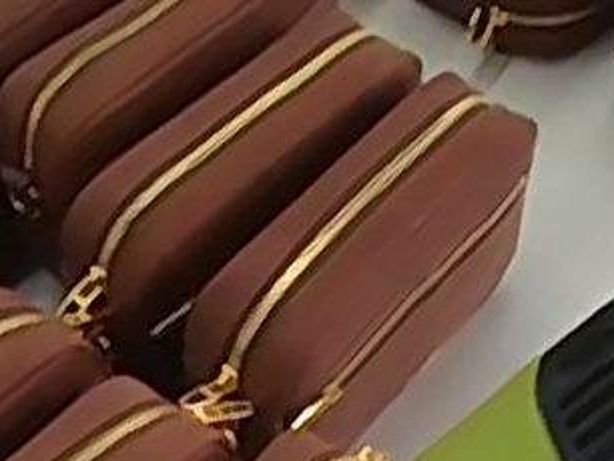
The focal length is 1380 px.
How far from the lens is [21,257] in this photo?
2.194ft

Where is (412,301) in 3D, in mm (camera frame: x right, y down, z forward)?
(43, 29, 565)

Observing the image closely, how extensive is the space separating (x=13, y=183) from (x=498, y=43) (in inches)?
12.00

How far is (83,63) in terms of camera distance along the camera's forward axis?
0.62 metres

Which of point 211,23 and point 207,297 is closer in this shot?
point 207,297

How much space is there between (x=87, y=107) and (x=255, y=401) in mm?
158

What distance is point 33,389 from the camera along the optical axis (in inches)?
20.47

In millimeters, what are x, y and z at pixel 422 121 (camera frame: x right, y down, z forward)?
(49, -47, 592)

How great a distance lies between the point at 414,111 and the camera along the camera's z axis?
23.51 inches

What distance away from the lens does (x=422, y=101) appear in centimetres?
60.3

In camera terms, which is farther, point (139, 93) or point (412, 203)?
point (139, 93)

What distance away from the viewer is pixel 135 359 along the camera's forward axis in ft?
1.88

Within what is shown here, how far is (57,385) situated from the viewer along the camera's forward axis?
1.721ft

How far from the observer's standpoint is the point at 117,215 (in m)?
0.59

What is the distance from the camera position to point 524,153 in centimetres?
61.1

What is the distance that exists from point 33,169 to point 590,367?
1.400 ft

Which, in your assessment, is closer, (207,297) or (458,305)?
(207,297)

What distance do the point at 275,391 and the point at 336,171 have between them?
0.316 ft

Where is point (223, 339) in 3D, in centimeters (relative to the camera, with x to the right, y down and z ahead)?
(-3.3, 4.3, 54.6)

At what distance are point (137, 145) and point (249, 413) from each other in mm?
137

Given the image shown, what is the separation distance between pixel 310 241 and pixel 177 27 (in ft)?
0.47
